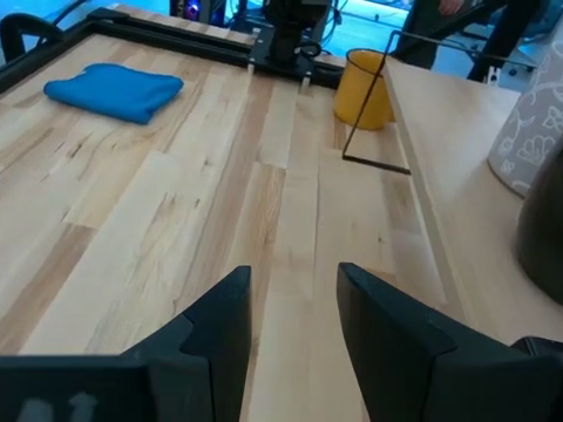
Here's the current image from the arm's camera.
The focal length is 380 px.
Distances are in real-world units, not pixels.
point-to-point distance pixel (142, 147)–pixel (456, 280): 39.9 cm
viewer distance to pixel (299, 42): 70.0 cm
pixel (174, 176) z-depth: 45.2 cm
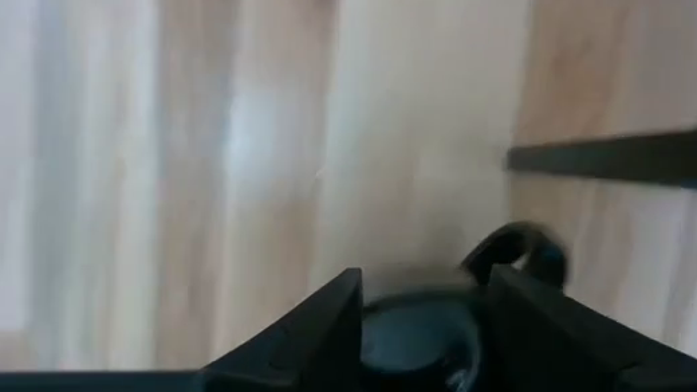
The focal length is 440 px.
point-to-point distance the shelf bar at (661, 155)–pixel (87, 26): 22.9 cm
viewer distance to the shelf bar at (661, 155): 10.1 cm
pixel (436, 265) z-depth: 20.6 cm
